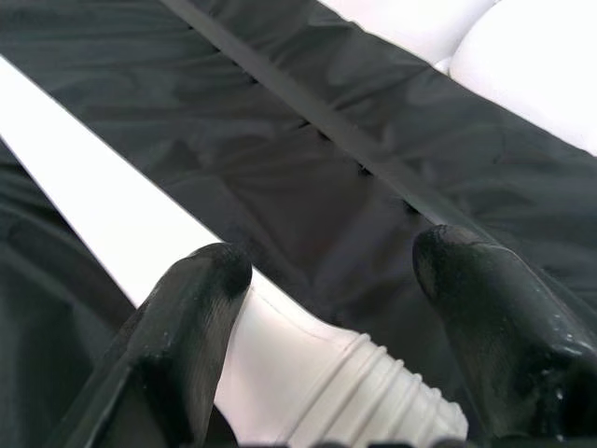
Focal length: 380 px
Given the spot at pixel (212,178) and the loose white leg near (112,215), the farther one from the lens is the spot at pixel (212,178).
The distance from the camera to the spot at pixel (159,330) is 6cm.
The nearer to the camera, of the spot at pixel (381,356) and the spot at pixel (318,160), is the spot at pixel (381,356).
The loose white leg near (112,215) lies at a distance from the spot at pixel (318,160) of about 10cm.
The depth of the spot at pixel (286,269) is 14cm.
The spot at pixel (445,232) appears at a camera distance of 9cm.
Looking through the camera, the spot at pixel (180,307) is about 7cm away.
